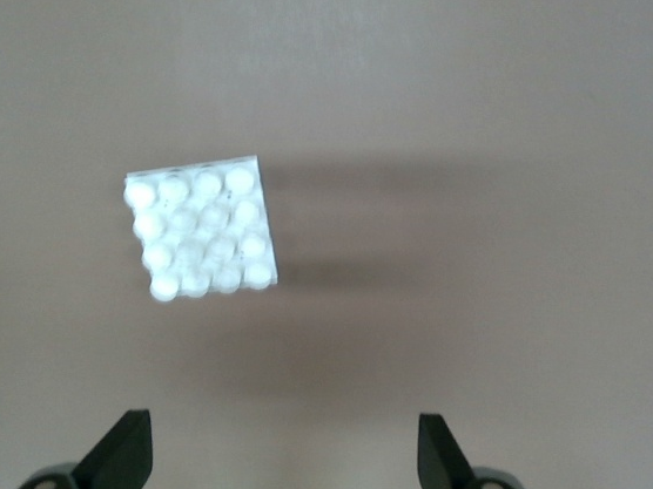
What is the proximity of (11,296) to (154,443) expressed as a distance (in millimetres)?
232

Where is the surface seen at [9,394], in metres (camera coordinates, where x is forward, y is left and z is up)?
(0.509, 0.366, -0.174)

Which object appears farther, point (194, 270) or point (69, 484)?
point (194, 270)

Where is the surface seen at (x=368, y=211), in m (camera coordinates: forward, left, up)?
(0.447, -0.040, 0.032)

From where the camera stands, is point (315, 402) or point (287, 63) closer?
point (287, 63)

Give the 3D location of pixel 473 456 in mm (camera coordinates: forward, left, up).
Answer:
(535, -176, -254)

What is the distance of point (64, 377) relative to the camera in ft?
1.649

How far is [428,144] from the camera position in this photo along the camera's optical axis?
1.402 ft

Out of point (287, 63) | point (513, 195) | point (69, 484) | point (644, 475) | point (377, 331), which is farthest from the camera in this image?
point (644, 475)

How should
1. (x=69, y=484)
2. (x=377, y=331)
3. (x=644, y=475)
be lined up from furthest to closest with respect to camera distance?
(x=644, y=475)
(x=377, y=331)
(x=69, y=484)

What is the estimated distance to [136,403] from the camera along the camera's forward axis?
51.3 cm

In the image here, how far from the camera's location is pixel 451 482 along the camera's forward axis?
0.112 m

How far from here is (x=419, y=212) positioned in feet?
1.466

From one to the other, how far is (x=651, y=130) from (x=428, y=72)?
21.5 cm

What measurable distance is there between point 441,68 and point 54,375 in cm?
52.0

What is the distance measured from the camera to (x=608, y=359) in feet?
1.626

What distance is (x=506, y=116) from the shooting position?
420 millimetres

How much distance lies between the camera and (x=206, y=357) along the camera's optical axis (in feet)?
1.625

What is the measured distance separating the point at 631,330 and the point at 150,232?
1.665 ft

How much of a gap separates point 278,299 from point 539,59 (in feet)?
1.090

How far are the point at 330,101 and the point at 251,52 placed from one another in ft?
0.266

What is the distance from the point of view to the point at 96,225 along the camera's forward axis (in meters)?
0.451

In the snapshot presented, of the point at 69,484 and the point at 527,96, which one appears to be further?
the point at 527,96
